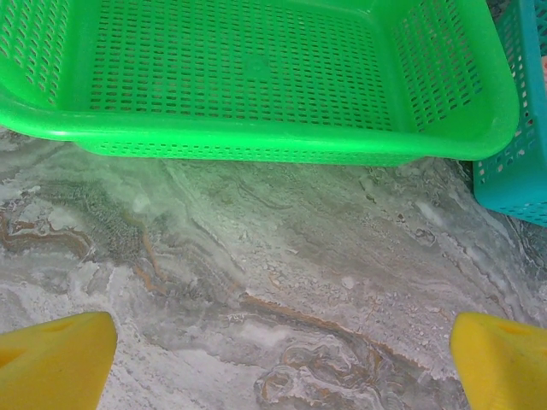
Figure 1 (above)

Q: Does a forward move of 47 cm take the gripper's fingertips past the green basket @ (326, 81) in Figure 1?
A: yes
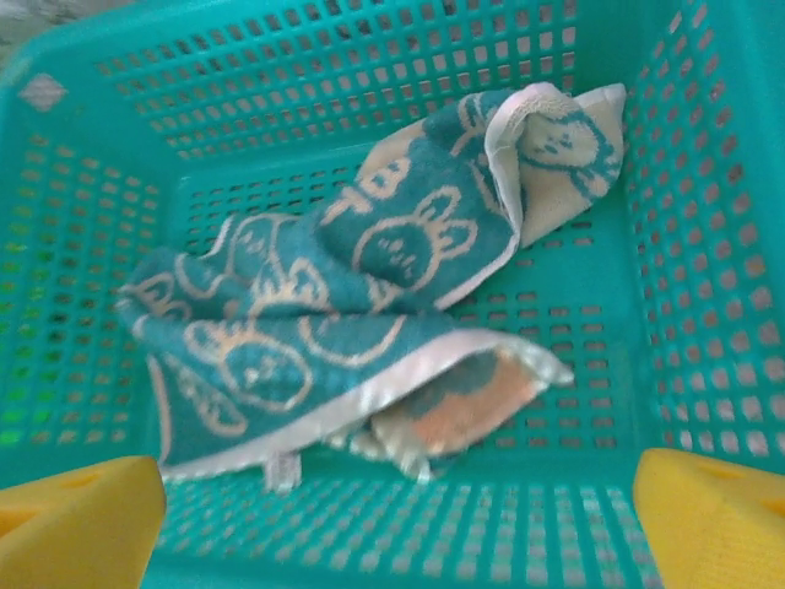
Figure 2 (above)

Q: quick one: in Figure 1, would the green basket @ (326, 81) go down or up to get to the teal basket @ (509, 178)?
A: down
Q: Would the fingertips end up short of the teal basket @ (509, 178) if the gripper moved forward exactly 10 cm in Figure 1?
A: yes
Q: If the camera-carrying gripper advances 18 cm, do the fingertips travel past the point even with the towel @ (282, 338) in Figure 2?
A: yes
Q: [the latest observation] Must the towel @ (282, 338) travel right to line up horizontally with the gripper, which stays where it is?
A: yes
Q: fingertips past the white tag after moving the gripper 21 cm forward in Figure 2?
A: yes
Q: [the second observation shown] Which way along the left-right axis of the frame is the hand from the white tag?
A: right
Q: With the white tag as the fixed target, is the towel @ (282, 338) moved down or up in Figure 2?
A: down
